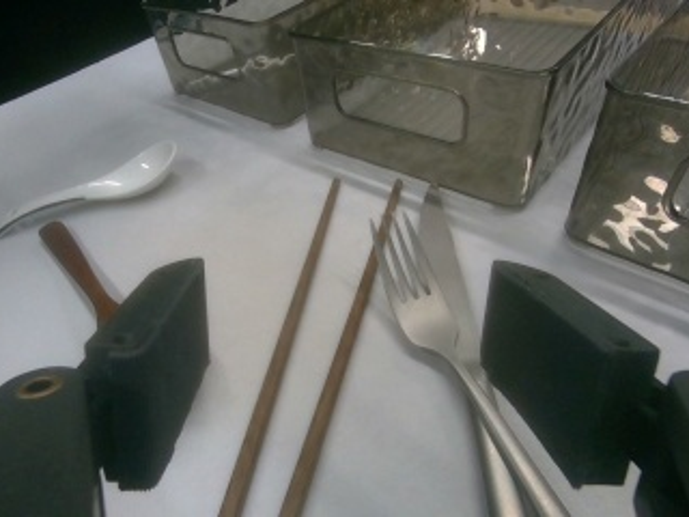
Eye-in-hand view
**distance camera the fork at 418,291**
Depth: 21.3cm.

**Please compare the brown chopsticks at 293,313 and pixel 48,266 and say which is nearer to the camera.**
The brown chopsticks at 293,313 is in front.

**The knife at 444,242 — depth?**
That's 23.9cm.

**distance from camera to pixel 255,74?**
Estimated at 32.6cm.

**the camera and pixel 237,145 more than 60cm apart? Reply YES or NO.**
NO

